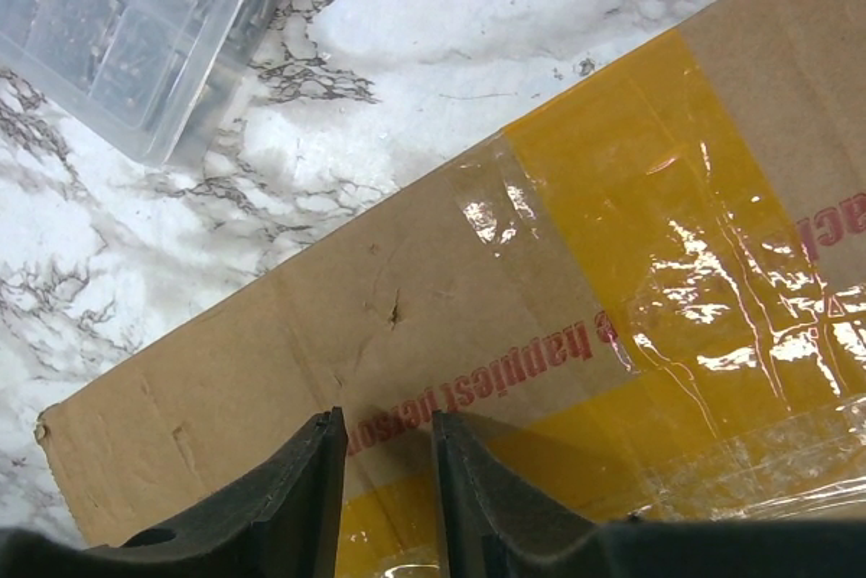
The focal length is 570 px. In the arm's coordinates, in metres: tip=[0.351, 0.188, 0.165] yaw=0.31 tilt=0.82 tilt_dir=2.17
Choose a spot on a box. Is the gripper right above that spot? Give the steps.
Box: pixel (624, 282)
Spot straight below the gripper: (391, 421)
Offset right in the picture: about 0.059 m
Offset up in the picture: about 0.036 m
Picture right, in the arm's axes = (cos(yaw), sin(yaw)) = (cos(0.31), sin(0.31)) = (0.952, 0.305)
Picture up, in the arm's axes = (-sin(yaw), cos(yaw)) = (-0.305, 0.952)
Move = offset right * picture right + offset up * picture up = 0.059 * (0.952, 0.305) + 0.036 * (-0.305, 0.952) = (0.045, 0.052) m
Goal = tip + move = (0.351, 0.188) + (0.045, 0.052) = (0.396, 0.240) m
Distance to move = sqrt(0.045^2 + 0.052^2) = 0.069 m
Lined up (within 0.02 m)? 0.069 >= 0.02, so no
